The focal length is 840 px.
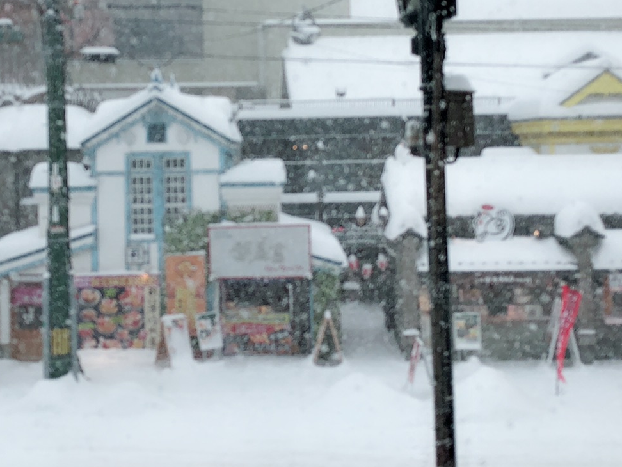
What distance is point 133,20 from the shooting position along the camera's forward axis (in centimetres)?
3854

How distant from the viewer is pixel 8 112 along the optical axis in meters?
25.7

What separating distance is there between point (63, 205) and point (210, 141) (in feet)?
17.5

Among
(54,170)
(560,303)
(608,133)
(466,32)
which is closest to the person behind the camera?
(54,170)

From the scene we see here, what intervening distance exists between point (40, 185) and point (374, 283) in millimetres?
12673

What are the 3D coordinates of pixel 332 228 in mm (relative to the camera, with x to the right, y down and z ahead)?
(683, -188, 27764)

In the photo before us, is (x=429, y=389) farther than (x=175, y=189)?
No

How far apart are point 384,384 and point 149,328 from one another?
20.0 feet

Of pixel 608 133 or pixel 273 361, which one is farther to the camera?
pixel 608 133

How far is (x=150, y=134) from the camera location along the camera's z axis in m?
20.0

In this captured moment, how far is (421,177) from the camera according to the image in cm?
2085

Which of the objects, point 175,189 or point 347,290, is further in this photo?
point 347,290

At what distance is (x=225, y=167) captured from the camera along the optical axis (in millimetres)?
20647

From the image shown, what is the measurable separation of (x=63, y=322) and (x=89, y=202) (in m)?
4.87

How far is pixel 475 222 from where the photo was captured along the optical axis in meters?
20.1

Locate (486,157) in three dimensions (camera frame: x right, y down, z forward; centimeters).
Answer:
(452, -198, 2224)

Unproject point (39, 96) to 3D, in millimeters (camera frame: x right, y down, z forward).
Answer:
(-9152, -4583, 27597)

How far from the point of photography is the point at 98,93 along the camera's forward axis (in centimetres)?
3600

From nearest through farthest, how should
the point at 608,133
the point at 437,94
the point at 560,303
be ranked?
the point at 437,94
the point at 560,303
the point at 608,133

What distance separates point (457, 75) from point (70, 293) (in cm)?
1228

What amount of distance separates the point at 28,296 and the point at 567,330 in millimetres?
11589

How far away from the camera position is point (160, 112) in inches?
784

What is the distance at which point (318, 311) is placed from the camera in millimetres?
19772
